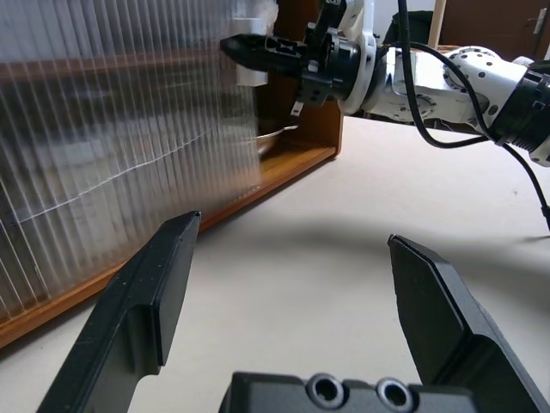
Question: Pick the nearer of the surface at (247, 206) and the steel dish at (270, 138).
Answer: the surface at (247, 206)

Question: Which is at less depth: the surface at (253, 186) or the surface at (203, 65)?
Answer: the surface at (203, 65)

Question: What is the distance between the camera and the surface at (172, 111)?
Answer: 25.6cm

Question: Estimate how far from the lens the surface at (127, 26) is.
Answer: 21.5cm

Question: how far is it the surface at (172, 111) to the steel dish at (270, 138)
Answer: 25.0cm

